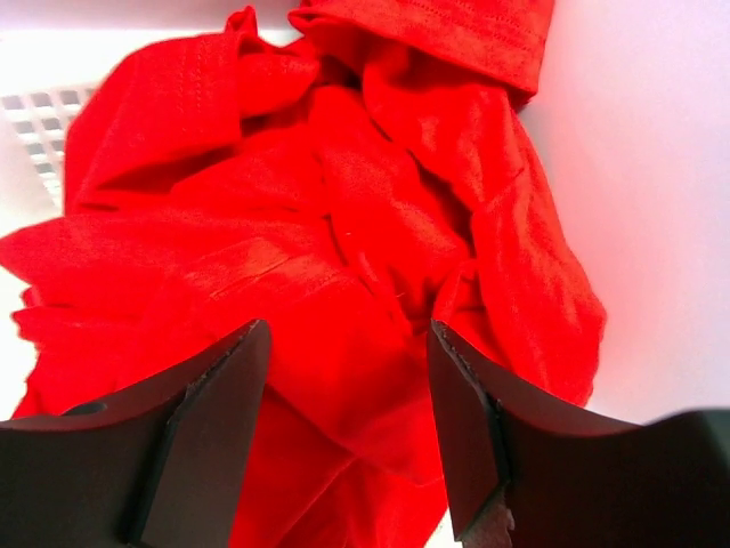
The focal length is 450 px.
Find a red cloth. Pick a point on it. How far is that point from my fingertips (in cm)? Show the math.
Where the fingertips would meet: at (346, 330), depth ≈ 14.9 cm
Red cloth: at (340, 187), depth ≈ 18.4 cm
Forward = object depth - fingertip depth = 18.4 - 14.9 = 3.5 cm
Right of the fingertips ≈ -0.4 cm
Down from the fingertips ≈ -5.5 cm
Total distance = √(forward² + right² + down²) = √(3.5² + (-0.4)² + (-5.5)²) = 6.5 cm
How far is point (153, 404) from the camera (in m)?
0.077
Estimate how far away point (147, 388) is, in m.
0.087
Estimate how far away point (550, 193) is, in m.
0.202
